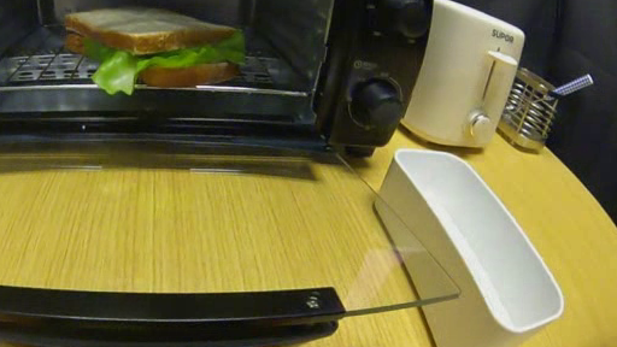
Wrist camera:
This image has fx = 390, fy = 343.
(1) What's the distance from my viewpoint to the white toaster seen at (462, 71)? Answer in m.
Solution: 0.323 meters
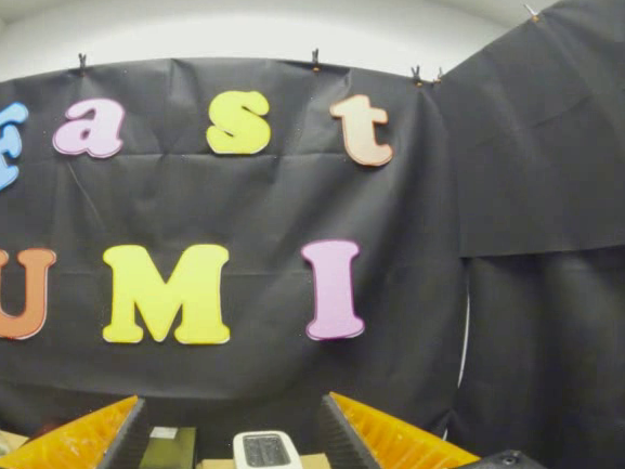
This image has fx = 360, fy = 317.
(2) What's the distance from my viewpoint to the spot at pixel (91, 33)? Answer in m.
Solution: 1.018 meters
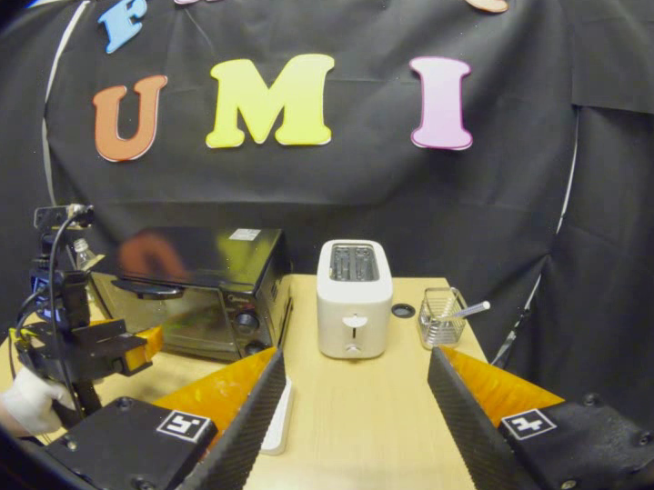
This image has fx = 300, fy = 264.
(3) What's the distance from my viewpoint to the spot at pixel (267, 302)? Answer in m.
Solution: 0.403 meters
